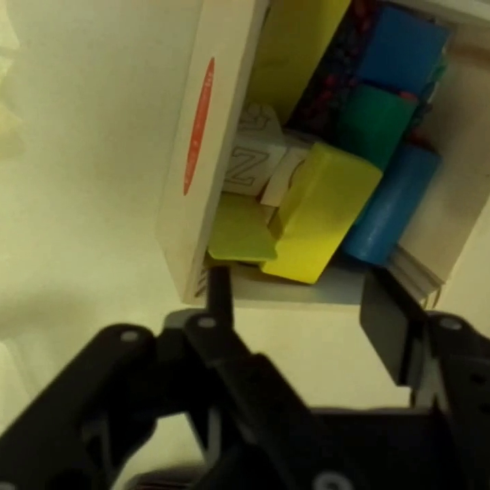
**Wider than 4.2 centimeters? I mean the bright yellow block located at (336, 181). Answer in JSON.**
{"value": false}

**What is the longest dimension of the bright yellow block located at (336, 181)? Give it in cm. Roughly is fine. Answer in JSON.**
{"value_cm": 6}

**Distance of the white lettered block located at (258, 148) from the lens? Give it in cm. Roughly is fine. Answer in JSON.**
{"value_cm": 19}

